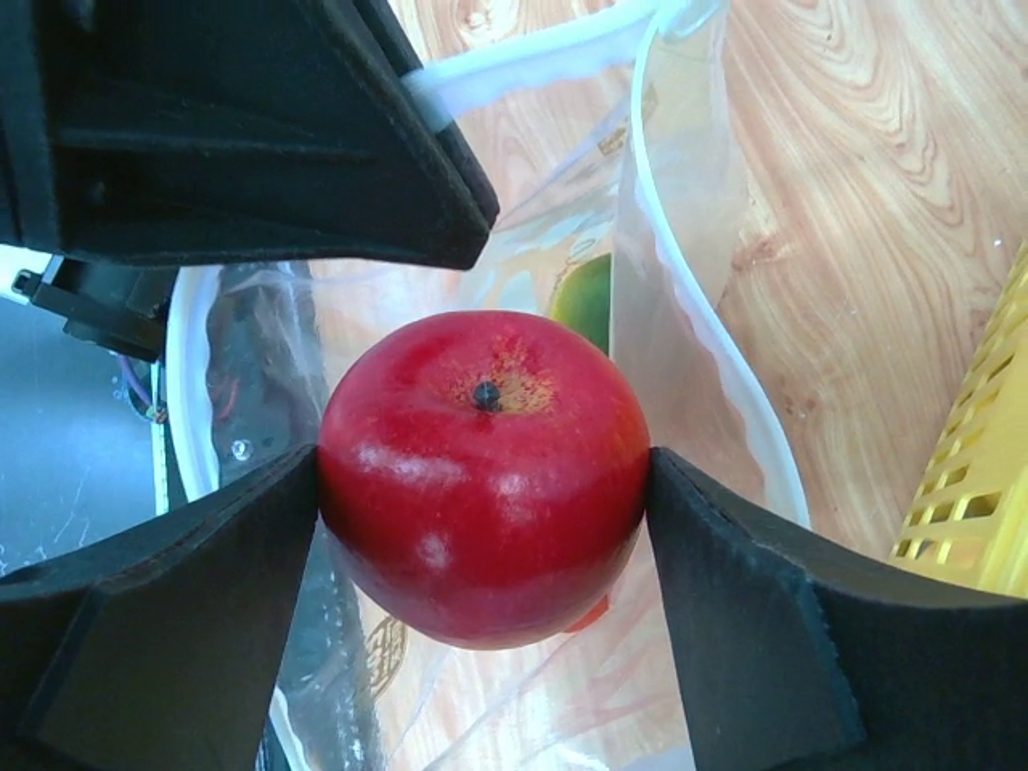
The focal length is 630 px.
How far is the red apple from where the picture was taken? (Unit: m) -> About 0.117m.
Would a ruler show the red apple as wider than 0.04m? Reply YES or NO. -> YES.
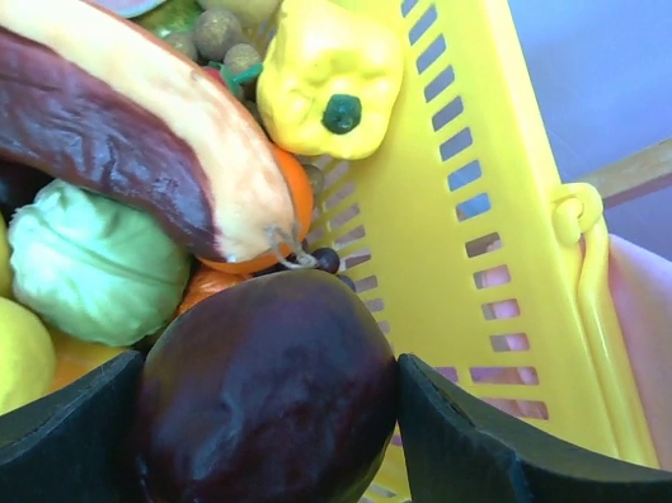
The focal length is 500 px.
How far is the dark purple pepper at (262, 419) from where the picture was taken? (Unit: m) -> About 0.111m.
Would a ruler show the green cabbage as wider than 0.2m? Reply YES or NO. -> NO.
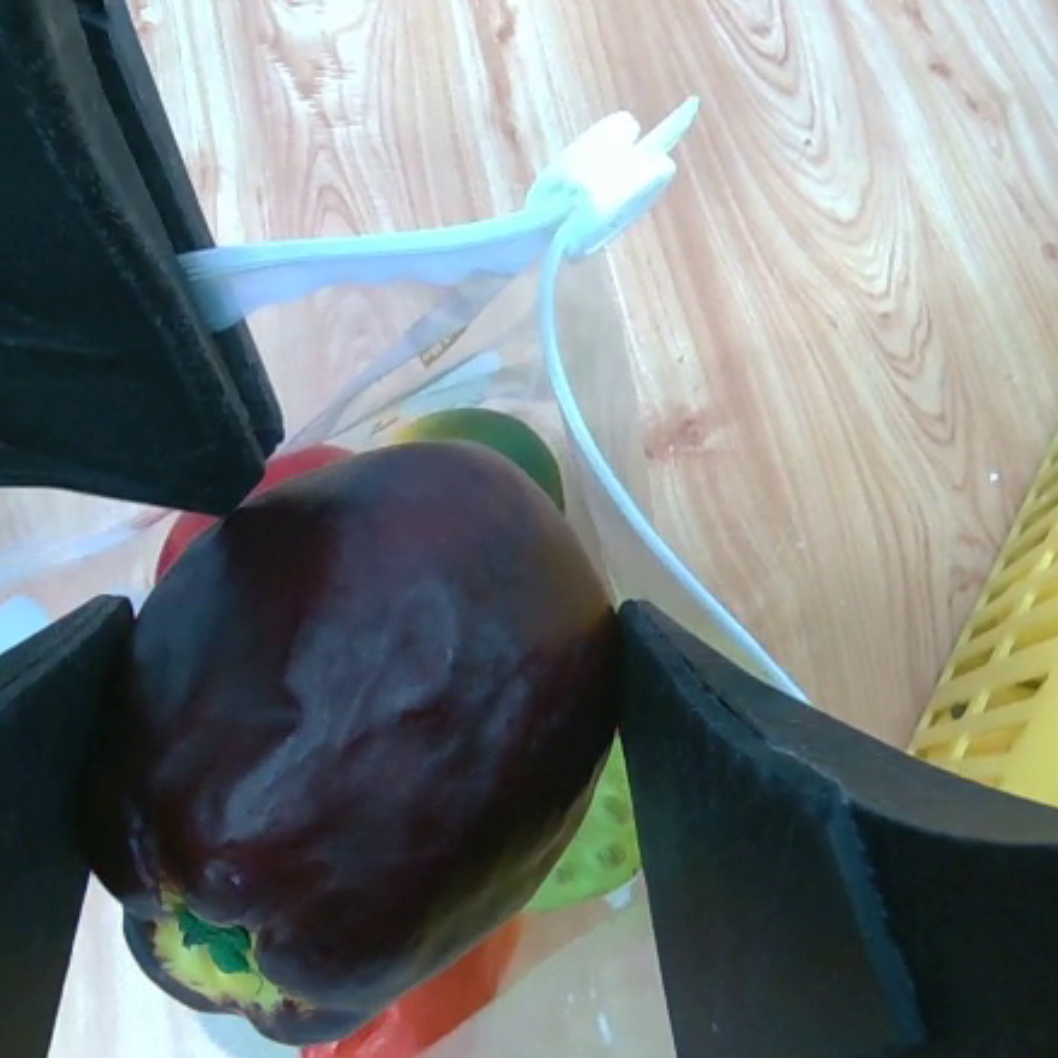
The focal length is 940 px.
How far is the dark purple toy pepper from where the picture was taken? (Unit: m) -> About 0.112m.
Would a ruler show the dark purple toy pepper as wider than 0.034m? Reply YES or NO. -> YES.
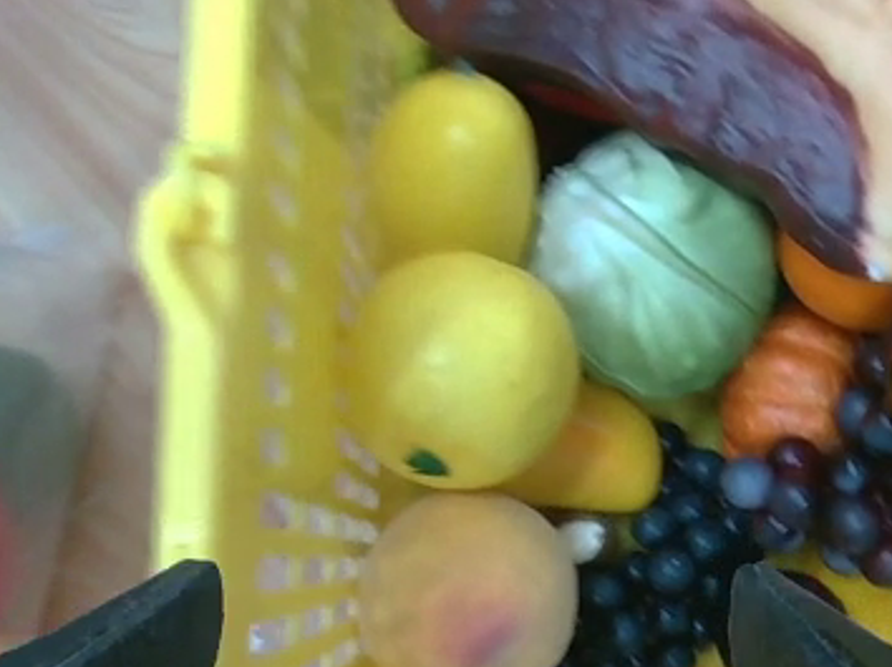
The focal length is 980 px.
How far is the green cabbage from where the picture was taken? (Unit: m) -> About 0.339m.
